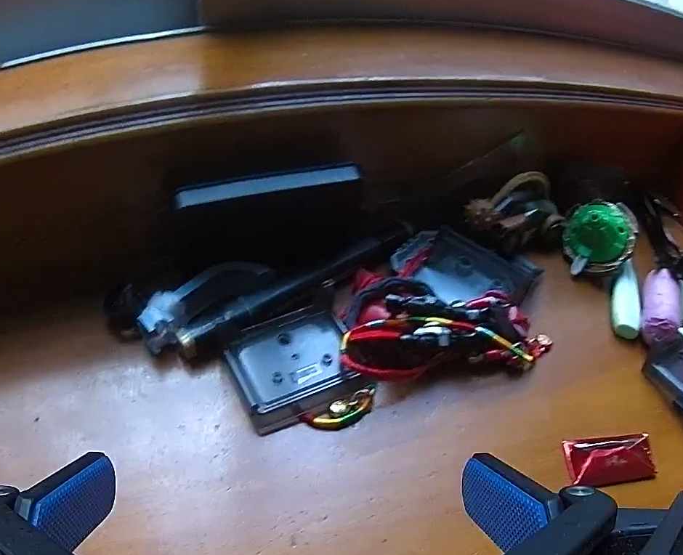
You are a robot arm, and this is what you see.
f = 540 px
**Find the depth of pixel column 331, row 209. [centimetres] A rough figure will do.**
approx. 33 centimetres

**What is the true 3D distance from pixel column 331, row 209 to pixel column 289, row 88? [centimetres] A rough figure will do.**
approx. 8 centimetres

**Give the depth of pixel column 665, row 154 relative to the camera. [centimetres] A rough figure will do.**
approx. 43 centimetres

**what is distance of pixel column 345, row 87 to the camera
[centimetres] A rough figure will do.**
approx. 32 centimetres

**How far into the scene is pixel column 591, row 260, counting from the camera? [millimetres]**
approx. 348 millimetres

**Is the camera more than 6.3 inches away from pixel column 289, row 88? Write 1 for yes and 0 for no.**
1

